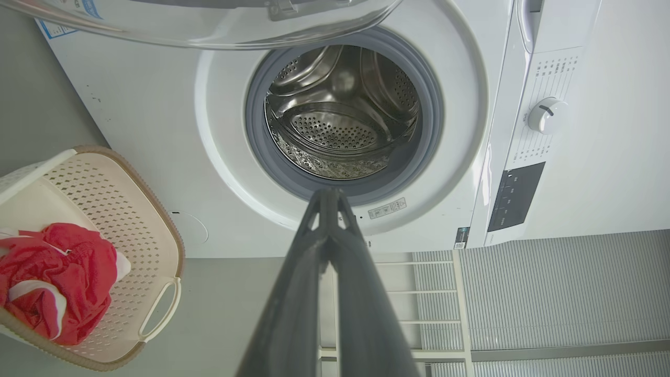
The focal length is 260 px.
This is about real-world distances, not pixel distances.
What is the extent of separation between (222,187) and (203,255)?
0.245 meters

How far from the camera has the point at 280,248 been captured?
23.88 inches

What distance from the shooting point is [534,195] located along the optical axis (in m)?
0.510

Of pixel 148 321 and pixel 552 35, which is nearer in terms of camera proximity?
pixel 552 35

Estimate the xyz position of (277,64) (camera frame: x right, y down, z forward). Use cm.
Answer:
(-8.9, -18.2, 40.6)

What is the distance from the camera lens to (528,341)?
1235 millimetres

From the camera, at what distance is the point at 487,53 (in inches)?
14.45

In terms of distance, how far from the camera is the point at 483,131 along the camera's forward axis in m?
0.426

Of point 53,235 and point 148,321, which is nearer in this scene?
point 53,235

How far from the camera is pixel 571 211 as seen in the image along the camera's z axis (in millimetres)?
543

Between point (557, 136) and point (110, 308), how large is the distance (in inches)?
33.43

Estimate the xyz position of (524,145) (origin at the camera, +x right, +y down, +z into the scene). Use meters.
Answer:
(0.337, -0.059, 0.444)

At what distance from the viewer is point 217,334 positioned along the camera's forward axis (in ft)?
2.686

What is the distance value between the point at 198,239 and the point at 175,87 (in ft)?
1.192

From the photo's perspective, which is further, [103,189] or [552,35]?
[103,189]

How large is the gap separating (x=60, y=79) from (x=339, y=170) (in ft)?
1.772

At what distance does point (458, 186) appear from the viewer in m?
0.486

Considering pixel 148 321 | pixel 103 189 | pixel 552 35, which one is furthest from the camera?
pixel 148 321

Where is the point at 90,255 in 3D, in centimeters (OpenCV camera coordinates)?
(-38.0, 11.9, 38.8)

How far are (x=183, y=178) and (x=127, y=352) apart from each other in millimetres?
304

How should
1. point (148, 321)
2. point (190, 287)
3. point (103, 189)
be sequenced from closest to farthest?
point (103, 189), point (148, 321), point (190, 287)

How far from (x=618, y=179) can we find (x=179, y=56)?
850 millimetres

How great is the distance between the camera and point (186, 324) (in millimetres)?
694
